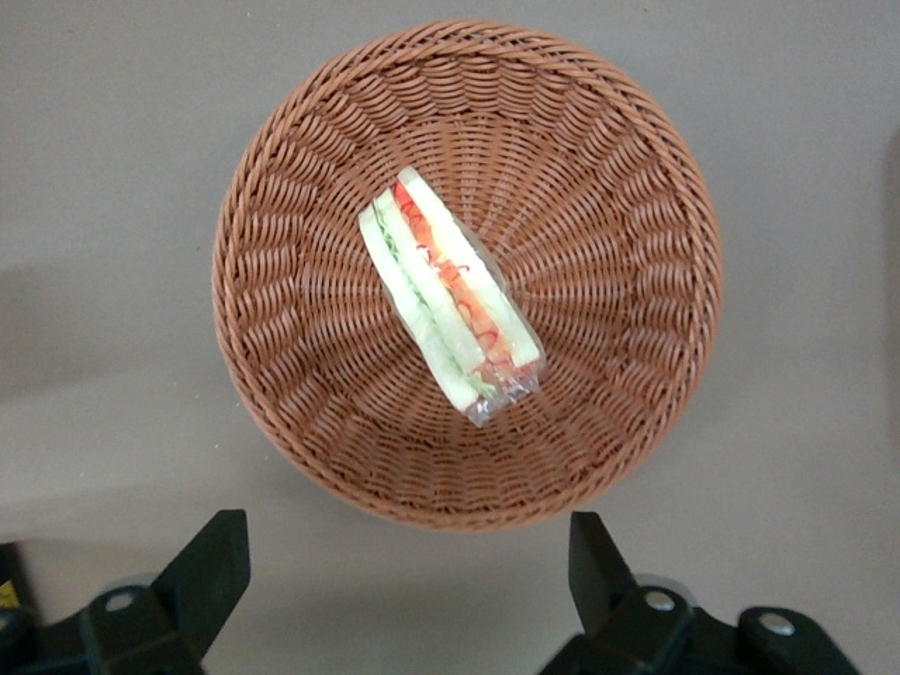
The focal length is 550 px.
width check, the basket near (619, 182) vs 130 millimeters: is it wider yes
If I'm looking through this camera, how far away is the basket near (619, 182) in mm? 327 millimeters
